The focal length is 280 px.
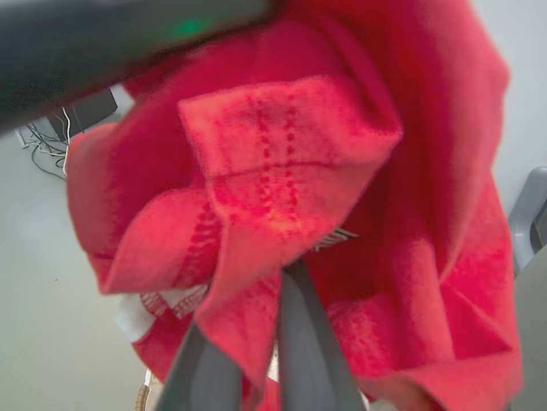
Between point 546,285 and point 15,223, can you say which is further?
point 15,223

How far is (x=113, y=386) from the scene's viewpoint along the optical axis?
0.530 m

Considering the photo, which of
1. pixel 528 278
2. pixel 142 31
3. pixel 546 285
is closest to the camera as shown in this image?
pixel 142 31

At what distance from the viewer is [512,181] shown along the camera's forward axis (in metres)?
0.591

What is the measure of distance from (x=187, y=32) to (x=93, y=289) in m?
0.842

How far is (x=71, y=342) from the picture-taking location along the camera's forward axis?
610 millimetres

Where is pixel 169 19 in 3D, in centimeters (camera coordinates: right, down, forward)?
(-2.5, -4.4, 6.3)

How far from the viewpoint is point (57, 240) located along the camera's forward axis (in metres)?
0.892

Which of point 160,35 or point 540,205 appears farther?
point 540,205

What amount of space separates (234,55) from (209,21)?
0.010 m

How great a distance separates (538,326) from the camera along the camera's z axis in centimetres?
34.0

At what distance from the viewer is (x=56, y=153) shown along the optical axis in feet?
4.644

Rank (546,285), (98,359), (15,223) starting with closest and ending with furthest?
(546,285)
(98,359)
(15,223)

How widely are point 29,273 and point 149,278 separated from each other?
102.2 cm

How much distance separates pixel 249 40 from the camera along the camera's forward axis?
7.3 centimetres

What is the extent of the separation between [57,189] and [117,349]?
892 mm

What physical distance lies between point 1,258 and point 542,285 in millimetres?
1341

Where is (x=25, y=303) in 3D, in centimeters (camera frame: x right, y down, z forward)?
(-67.3, 26.7, 70.5)

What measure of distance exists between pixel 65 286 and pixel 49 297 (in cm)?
4.3

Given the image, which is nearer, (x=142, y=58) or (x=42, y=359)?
(x=142, y=58)

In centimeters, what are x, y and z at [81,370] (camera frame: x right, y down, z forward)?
(-40.8, 34.9, 56.0)

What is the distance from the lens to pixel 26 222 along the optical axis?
3.251 ft

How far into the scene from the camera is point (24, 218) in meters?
1.016
